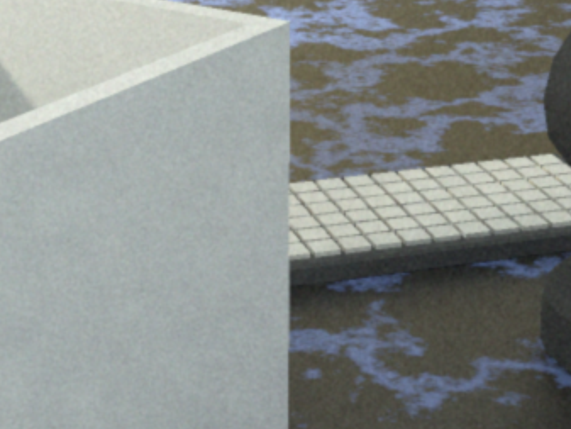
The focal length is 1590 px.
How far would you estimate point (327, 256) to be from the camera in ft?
3.05

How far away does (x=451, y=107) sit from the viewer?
1.23 metres

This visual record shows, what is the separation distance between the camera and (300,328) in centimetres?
87.5

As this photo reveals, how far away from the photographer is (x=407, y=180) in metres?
1.04

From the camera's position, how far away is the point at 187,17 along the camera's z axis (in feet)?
2.12

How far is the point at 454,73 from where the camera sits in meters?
1.31

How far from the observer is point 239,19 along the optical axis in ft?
2.08
